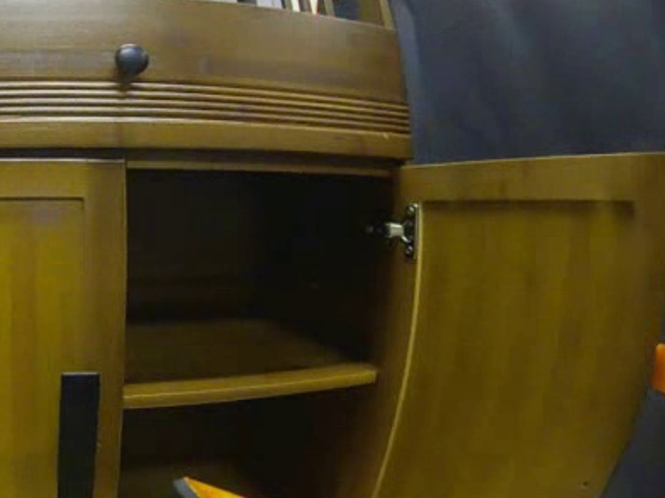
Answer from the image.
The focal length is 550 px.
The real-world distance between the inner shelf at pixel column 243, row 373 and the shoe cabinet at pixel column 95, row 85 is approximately 31 cm.
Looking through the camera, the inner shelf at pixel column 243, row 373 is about 49 cm away.
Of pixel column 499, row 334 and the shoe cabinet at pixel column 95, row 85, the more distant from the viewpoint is pixel column 499, row 334.
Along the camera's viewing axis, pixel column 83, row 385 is 35 cm out.
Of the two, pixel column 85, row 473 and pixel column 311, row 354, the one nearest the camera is pixel column 85, row 473.
